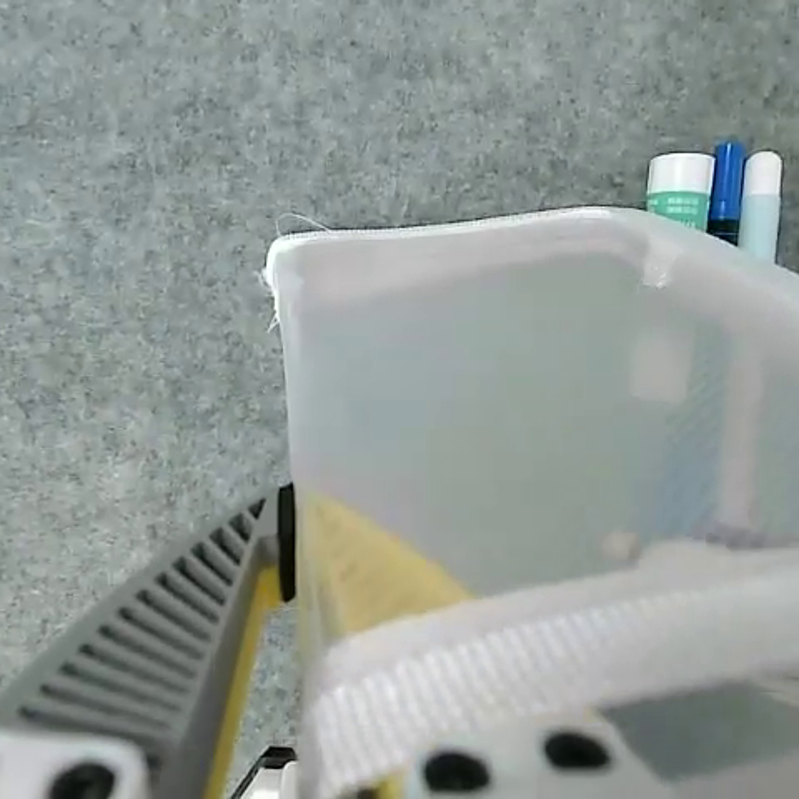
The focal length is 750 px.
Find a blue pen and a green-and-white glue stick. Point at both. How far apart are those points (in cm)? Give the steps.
Blue pen: pixel (724, 207), depth ~ 24.4 cm
Green-and-white glue stick: pixel (681, 175), depth ~ 23.7 cm
Difference across the image ~ 1.9 cm
Depth difference = 24.4 - 23.7 = 0.7 cm
Total distance = sqrt(difference across the image**2 + depth difference**2) = sqrt(1.9**2 + 0.7**2) = 2.0 cm
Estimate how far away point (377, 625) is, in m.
0.082
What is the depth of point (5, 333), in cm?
26.0
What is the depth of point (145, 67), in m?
0.248
